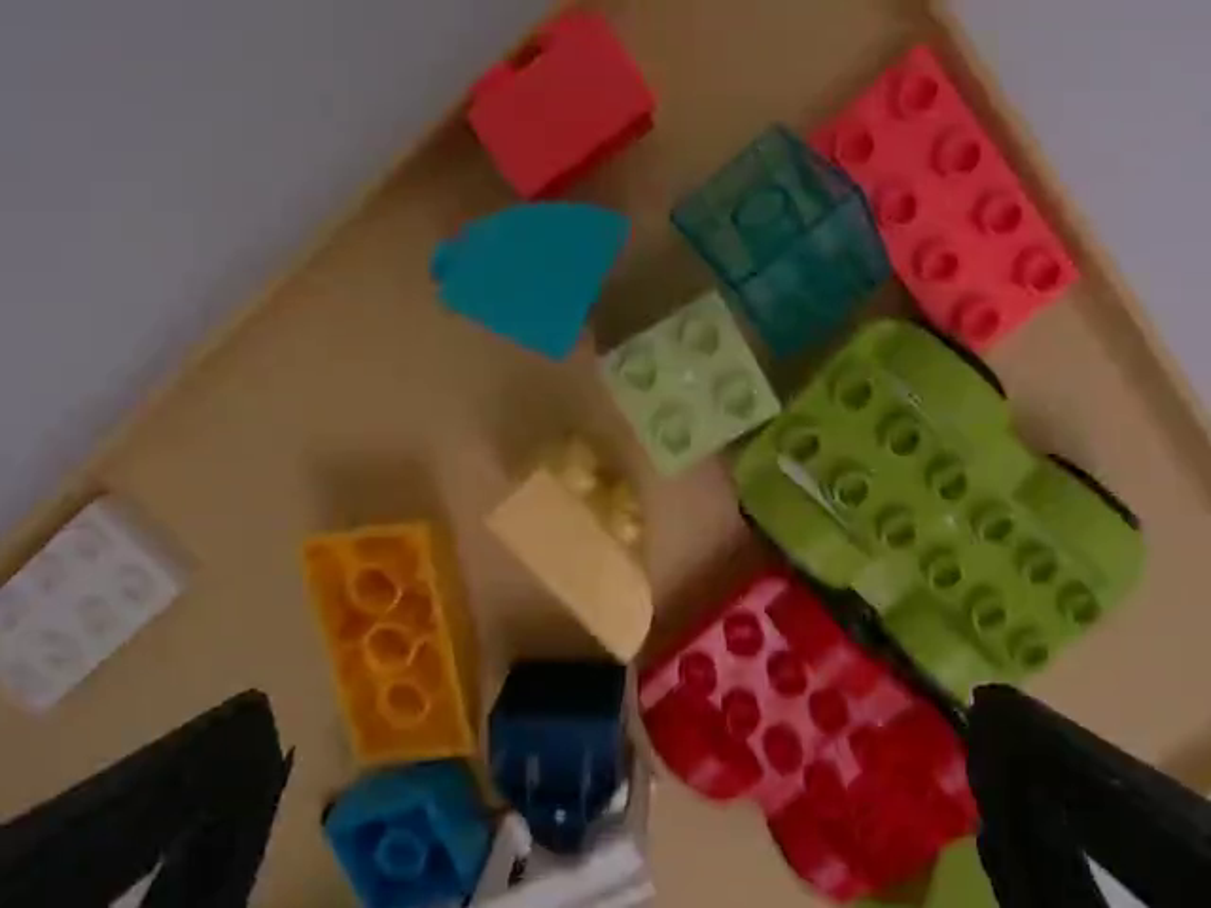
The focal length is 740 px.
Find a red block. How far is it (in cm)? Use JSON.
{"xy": [559, 103], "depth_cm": 14.8}
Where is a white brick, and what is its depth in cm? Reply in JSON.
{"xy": [84, 600], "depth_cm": 20.3}
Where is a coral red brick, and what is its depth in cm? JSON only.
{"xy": [947, 197], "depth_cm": 16.4}
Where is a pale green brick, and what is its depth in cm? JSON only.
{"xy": [691, 381], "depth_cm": 17.1}
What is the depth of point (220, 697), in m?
0.216
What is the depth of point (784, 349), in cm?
17.4
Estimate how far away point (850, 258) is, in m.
0.166
